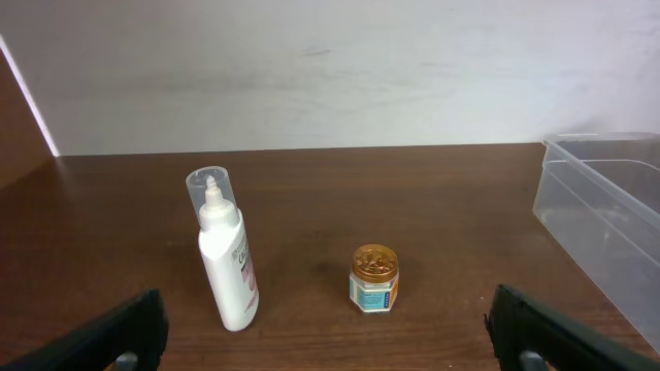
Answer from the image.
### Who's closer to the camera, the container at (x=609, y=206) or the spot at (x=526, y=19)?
the container at (x=609, y=206)

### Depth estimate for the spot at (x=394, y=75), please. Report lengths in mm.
559 mm

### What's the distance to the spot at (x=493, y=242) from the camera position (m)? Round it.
0.38 m

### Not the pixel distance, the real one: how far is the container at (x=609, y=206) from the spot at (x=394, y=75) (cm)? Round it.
36 cm

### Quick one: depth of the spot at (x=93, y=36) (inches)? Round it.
21 in

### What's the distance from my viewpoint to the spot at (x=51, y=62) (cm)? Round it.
56 cm

